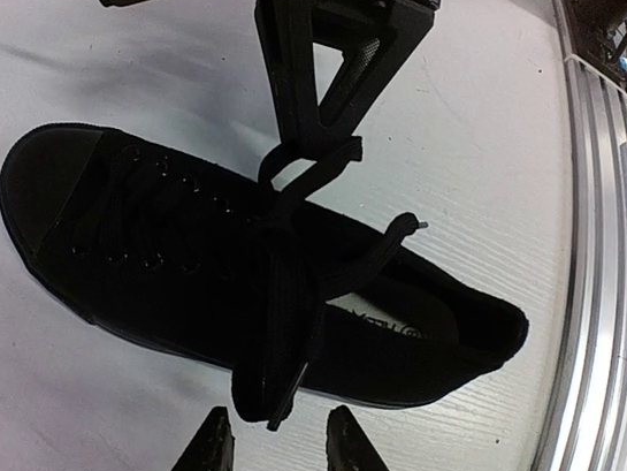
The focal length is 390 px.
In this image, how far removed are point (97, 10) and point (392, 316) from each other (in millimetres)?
298

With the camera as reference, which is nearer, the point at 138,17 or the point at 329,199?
the point at 329,199

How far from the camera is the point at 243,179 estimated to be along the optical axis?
16.4 centimetres

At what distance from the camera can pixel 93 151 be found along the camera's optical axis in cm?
15.5

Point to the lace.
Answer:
(316, 167)

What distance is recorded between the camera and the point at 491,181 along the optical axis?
9.74 inches

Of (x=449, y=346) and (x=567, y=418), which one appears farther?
(x=567, y=418)

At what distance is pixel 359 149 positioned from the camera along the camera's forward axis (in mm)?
164

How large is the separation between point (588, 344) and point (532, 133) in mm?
166

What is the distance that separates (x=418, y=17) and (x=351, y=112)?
1.93 inches

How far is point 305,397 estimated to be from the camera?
0.589ft

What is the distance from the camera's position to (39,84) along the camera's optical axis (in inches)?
8.09

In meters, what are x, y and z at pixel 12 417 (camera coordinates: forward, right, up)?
(0.143, -0.150, -0.095)

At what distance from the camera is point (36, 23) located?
0.22 meters

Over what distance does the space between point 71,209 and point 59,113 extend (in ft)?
0.34

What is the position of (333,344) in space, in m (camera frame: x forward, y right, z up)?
(0.147, 0.008, -0.042)

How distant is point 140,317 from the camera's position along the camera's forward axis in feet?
0.48

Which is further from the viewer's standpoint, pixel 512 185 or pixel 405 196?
pixel 512 185
